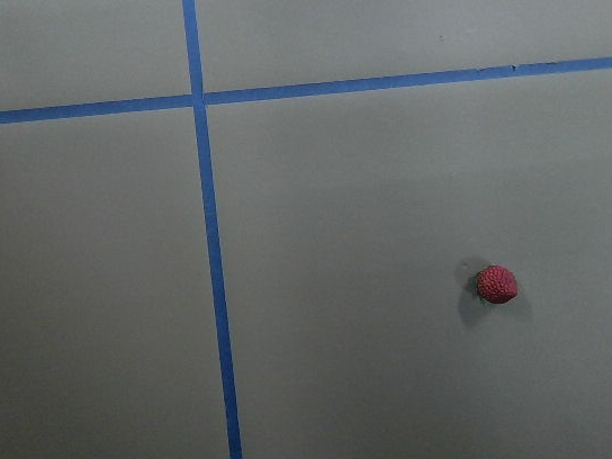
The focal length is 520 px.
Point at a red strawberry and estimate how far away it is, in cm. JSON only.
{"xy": [496, 284], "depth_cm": 41.5}
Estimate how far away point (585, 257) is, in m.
0.447
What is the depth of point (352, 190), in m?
0.434
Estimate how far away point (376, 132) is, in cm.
43.5
